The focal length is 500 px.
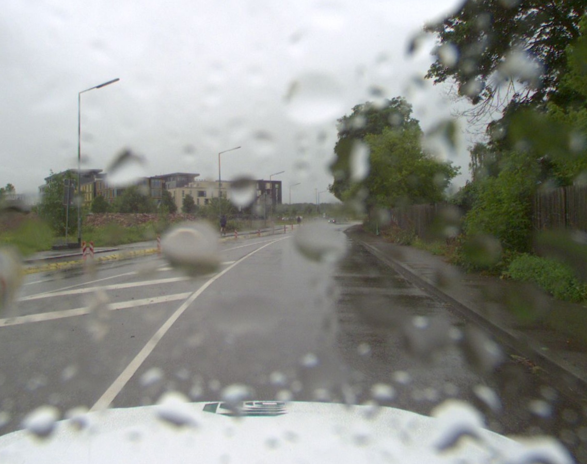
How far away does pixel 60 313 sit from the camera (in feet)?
24.8

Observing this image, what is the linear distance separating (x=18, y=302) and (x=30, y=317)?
1.57 metres

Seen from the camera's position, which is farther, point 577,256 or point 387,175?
point 387,175

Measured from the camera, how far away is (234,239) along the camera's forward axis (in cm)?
3809

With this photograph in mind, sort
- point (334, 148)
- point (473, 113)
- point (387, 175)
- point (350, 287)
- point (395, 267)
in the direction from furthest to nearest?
point (334, 148), point (387, 175), point (473, 113), point (395, 267), point (350, 287)

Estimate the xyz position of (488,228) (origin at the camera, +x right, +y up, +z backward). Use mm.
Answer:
(4607, 125, -12747)

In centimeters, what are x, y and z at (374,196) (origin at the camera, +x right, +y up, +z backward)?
(590, 275, -3916)

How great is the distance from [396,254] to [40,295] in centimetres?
1311

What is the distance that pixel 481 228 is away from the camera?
1359 cm

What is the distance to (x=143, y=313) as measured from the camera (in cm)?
782

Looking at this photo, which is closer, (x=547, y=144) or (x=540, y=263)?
(x=540, y=263)

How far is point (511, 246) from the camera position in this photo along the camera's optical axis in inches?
517

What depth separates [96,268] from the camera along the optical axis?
1823 cm

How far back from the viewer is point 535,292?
10.1 m

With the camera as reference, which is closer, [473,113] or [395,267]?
[395,267]

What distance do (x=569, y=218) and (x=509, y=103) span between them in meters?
20.3

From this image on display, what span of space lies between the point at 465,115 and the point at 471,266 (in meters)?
13.2

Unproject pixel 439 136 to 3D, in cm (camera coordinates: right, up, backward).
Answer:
(1109, 743, -4031)

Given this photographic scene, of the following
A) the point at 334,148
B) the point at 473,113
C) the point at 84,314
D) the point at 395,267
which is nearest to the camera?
the point at 84,314

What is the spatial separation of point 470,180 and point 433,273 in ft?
16.0

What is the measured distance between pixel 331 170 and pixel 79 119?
28378mm

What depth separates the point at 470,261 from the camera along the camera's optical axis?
44.4ft

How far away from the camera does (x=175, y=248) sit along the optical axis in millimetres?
24715
